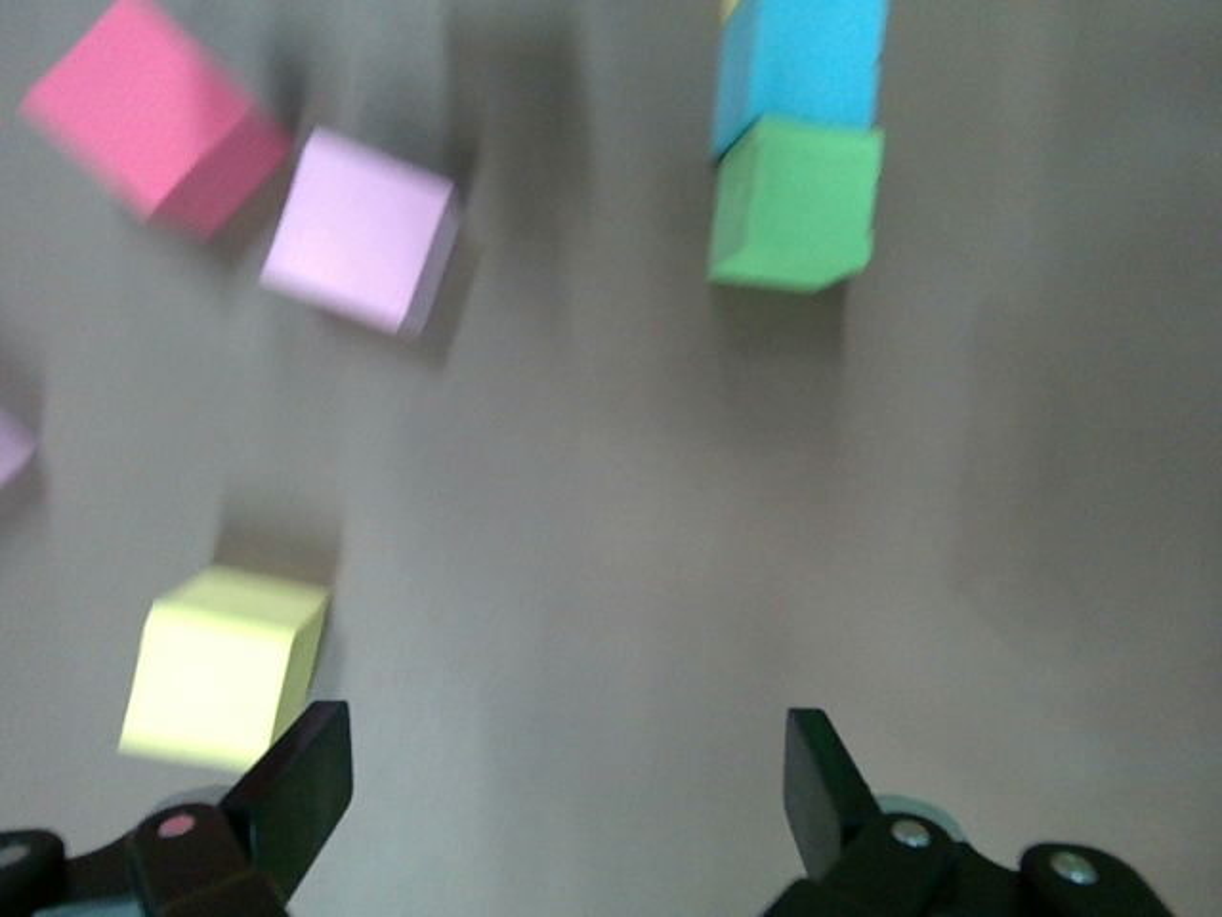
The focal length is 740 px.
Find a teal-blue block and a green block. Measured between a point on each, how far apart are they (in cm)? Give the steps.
Teal-blue block: at (799, 58), depth ≈ 32.1 cm
Green block: at (795, 182), depth ≈ 32.7 cm
Offset in the image plane ≈ 5.3 cm
Depth offset = 32.7 − 32.1 = 0.6 cm
Straight-line distance = √(offset in the image plane² + depth offset²) = √(5.3² + 0.6²) = 5.3 cm
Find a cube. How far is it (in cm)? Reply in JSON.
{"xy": [138, 104], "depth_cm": 29.3}
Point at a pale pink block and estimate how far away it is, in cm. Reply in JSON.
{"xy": [363, 243], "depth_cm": 30.6}
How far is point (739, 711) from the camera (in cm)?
41.8
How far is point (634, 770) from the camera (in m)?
0.414
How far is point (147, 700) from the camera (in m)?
0.312
